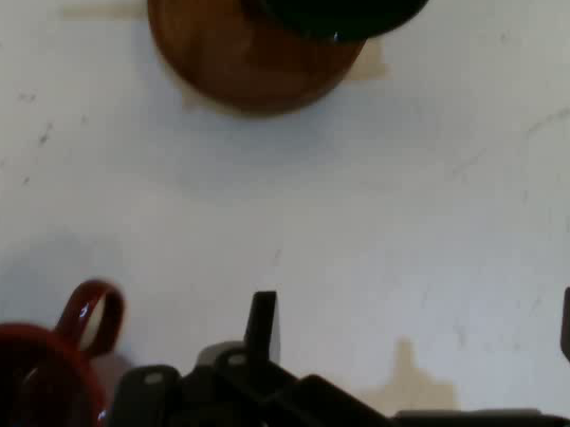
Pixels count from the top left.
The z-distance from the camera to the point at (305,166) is 0.404m.
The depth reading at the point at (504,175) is 0.390m.
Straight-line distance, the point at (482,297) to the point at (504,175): 0.076m.
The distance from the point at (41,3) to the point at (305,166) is 0.219m.
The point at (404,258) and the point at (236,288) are 0.103m apart.
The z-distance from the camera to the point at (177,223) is 0.403m.
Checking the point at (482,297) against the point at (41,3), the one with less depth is the point at (482,297).
